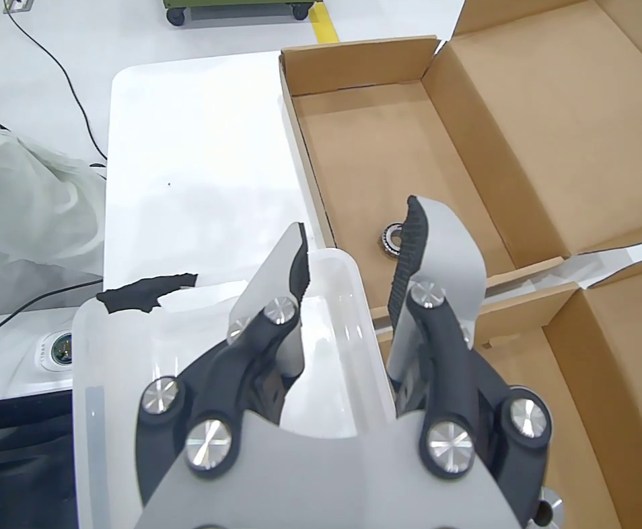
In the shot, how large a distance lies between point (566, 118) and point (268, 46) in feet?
4.117

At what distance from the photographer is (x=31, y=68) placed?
43.32 inches

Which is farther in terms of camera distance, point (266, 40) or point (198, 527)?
point (266, 40)

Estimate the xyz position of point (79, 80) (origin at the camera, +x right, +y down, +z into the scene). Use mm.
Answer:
(-875, -656, 1100)

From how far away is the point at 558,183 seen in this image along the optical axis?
298 mm

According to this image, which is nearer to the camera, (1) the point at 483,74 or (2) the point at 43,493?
(1) the point at 483,74

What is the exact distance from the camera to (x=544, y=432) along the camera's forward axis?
0.066m

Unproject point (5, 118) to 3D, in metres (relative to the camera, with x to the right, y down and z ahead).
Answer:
(-1.068, -0.483, 1.031)

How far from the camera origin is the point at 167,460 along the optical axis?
2.73 inches

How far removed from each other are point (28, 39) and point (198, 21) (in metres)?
0.656

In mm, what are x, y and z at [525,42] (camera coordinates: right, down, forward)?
(250, -271, 335)

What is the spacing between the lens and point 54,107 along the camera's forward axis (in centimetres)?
105.7

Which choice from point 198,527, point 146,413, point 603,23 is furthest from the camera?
point 603,23

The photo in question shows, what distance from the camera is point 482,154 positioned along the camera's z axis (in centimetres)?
35.3

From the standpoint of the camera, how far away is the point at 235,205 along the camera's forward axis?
36.0cm

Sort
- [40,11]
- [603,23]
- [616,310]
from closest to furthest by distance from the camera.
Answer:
1. [616,310]
2. [603,23]
3. [40,11]

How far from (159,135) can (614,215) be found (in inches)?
19.92

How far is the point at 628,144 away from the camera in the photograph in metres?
0.286

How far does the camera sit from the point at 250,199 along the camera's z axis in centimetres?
36.4

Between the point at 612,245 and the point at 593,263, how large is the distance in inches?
0.94

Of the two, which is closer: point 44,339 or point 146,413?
point 146,413

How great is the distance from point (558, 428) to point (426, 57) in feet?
1.482

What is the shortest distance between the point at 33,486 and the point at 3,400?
0.154 metres
